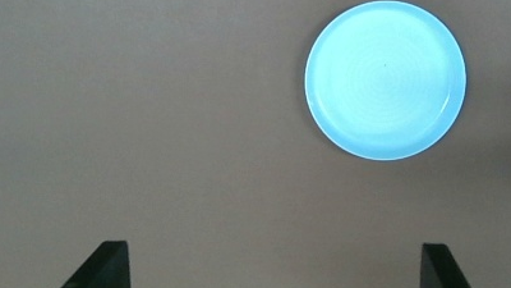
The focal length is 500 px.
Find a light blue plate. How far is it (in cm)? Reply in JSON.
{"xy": [385, 74], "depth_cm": 58.9}
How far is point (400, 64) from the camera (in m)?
0.587
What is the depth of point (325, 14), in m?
0.591
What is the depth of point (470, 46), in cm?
58.9
